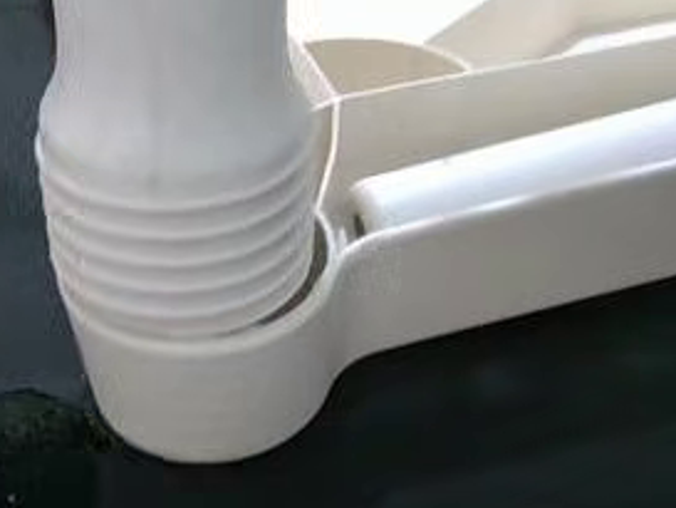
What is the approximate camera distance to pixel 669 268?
9.54 inches

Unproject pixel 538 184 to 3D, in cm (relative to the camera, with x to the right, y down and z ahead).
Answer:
(4.3, -1.5, 21.9)

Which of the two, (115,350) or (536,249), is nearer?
(115,350)

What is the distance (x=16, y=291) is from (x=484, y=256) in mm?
117

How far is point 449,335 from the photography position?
23.9 centimetres

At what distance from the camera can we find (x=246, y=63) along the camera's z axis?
15.7cm

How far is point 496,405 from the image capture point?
0.733 feet

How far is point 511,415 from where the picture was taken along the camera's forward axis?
0.728 feet

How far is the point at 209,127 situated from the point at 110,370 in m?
0.06

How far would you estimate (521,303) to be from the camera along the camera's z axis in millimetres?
234

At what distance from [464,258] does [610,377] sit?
46 mm

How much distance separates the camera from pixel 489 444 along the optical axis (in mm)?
215

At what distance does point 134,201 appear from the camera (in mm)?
162

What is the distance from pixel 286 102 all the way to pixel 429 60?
4.00 inches

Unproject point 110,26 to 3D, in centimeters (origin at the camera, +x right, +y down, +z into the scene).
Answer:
(-3.3, -3.3, 15.0)

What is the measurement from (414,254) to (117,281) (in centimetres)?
6.8

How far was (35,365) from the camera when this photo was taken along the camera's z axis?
232 mm

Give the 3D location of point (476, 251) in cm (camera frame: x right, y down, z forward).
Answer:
(3.0, 0.0, 22.0)

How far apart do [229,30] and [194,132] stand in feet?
0.05
